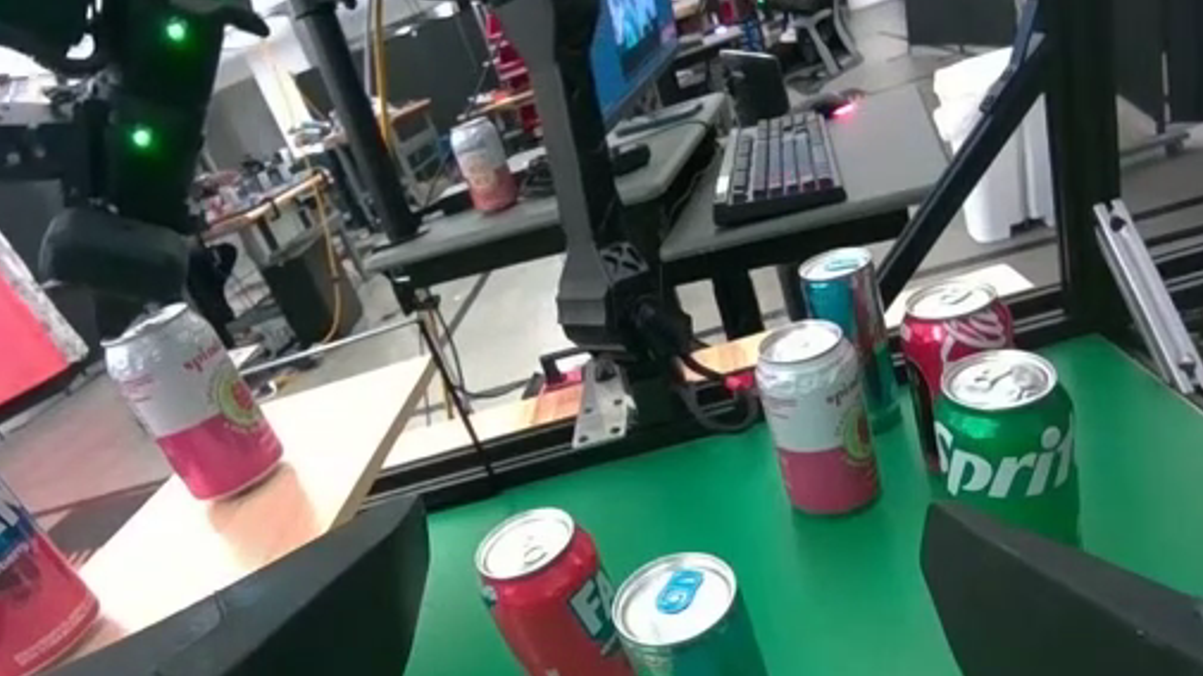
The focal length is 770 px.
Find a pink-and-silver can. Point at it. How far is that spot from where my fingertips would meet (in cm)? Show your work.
Where the fingertips would meet: pixel (678, 532), depth ≈ 11.0 cm
Pink-and-silver can: pixel (191, 403), depth ≈ 48.2 cm
Ahead = object depth − fingertip depth = 48.2 − 11.0 = 37.2 cm
Right of the fingertips ≈ -27.1 cm
Down from the fingertips ≈ -1.5 cm
Distance = √(ahead² + right² + down²) = √(37.2² + (-27.1)² + (-1.5)²) = 46.0 cm
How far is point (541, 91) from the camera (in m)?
0.59
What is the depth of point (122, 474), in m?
3.74
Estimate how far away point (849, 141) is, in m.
1.15
